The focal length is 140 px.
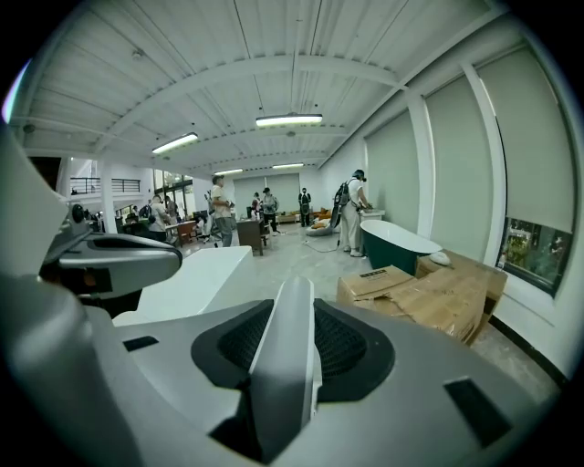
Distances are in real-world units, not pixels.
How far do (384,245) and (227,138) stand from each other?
3.890 m

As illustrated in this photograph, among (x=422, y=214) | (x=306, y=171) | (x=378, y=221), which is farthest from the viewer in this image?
(x=306, y=171)

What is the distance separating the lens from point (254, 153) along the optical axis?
4.171 m

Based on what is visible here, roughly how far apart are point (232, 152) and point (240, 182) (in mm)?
1322

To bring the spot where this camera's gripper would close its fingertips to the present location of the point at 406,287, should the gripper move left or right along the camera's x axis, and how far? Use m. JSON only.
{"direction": "right", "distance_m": 0.538}

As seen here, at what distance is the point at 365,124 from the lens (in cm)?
237.1

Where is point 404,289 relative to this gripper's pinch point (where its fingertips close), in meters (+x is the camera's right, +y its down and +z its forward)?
(0.513, 0.205, 0.396)

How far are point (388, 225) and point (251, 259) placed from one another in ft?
7.073

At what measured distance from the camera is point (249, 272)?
4.532ft

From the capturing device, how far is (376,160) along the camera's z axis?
96.71 inches

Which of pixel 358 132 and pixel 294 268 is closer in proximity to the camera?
pixel 294 268

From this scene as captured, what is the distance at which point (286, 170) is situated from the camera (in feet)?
16.444

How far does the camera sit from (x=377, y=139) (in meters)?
2.269

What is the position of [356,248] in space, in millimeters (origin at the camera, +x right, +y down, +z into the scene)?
(1159, 286, 2410)

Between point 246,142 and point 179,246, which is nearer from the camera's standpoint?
point 246,142

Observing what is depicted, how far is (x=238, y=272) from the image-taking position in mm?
1114

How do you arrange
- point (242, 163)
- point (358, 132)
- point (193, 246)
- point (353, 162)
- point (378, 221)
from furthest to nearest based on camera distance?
point (242, 163)
point (193, 246)
point (353, 162)
point (358, 132)
point (378, 221)

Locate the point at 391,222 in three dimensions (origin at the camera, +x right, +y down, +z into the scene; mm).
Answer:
(1866, -210, 2321)

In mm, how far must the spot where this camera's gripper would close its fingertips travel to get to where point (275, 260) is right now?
2510

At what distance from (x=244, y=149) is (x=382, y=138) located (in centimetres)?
367.8

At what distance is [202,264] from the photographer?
3.845 ft

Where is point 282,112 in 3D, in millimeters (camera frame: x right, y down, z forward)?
(-215, -2349, 2183)

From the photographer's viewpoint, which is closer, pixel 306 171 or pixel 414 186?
pixel 414 186

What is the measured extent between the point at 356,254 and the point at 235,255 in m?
2.035

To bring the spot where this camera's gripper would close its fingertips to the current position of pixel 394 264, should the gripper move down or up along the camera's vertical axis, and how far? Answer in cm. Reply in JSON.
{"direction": "down", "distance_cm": 33.8}

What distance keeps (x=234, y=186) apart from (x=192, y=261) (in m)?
4.436

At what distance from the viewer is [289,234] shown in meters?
4.360
